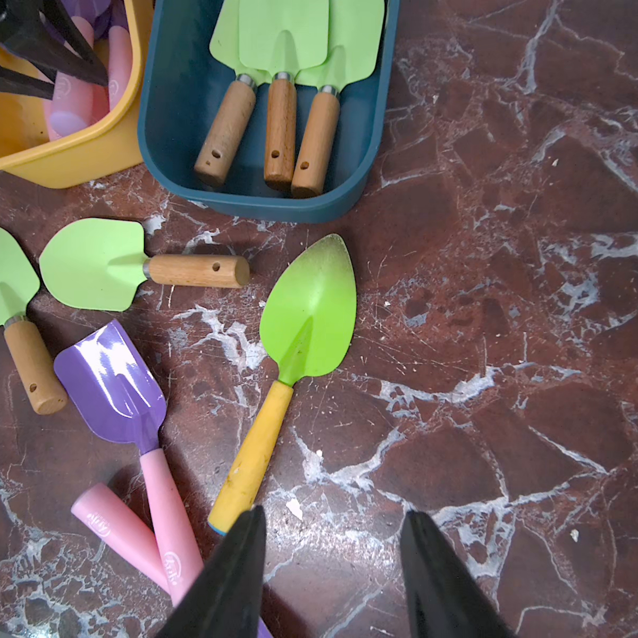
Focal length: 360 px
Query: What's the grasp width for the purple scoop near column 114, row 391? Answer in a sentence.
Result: In reality, the purple scoop near column 114, row 391 is 2.6 inches wide.
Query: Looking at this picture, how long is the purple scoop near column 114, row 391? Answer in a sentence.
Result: Based on the photo, the length of the purple scoop near column 114, row 391 is estimated at 3.9 inches.
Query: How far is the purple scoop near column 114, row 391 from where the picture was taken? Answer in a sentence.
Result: The depth of the purple scoop near column 114, row 391 is 11.3 inches.
